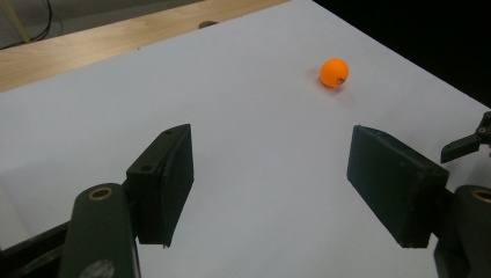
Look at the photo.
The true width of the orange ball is 4 centimeters.
